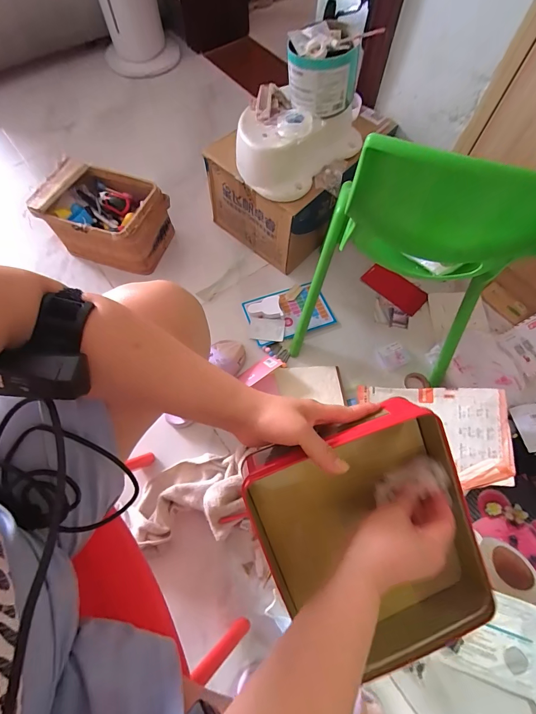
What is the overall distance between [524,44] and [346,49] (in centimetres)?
30.0

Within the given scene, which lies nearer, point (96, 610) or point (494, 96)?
point (96, 610)

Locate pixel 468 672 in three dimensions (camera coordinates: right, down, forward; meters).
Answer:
(0.347, 0.545, 0.573)

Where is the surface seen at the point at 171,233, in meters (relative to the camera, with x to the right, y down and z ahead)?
(-0.272, -0.348, 0.934)

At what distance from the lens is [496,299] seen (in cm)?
87.9

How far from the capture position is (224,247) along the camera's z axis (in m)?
0.985

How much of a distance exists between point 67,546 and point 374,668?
34.3cm

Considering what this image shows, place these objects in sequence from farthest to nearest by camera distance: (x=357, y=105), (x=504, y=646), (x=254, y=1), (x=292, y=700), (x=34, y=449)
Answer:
1. (x=254, y=1)
2. (x=357, y=105)
3. (x=504, y=646)
4. (x=34, y=449)
5. (x=292, y=700)

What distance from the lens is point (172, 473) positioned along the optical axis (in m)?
0.679

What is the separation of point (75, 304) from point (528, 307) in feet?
3.218

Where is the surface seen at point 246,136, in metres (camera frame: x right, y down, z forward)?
(-0.044, -0.454, 0.685)

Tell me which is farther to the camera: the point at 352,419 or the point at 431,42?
the point at 431,42

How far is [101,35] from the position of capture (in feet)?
4.469

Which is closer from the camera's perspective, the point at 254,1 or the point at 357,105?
the point at 357,105

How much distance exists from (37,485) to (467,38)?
102.8cm

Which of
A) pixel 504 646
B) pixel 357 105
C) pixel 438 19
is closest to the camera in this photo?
pixel 504 646

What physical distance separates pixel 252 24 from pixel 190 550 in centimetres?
217.3

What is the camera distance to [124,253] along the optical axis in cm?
86.0

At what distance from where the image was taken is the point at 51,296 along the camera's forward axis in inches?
10.35

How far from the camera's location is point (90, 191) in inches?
34.97

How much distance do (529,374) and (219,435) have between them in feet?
2.405

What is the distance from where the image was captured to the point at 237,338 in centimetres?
81.6

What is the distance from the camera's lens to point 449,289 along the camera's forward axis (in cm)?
88.5
